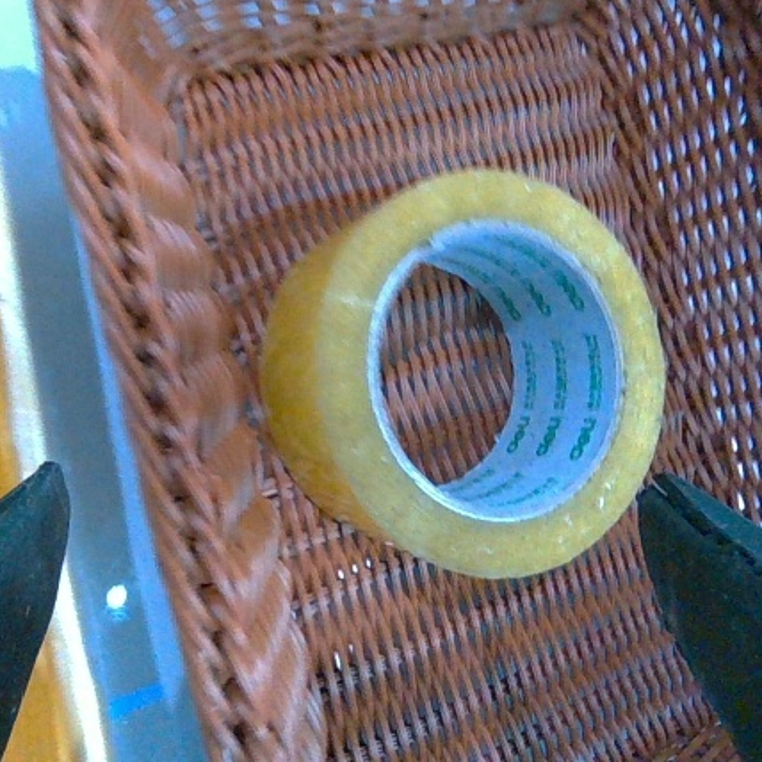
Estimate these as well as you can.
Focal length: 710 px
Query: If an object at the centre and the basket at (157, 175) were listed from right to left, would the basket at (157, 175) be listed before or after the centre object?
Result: after
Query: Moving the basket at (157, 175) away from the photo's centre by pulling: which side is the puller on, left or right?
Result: left
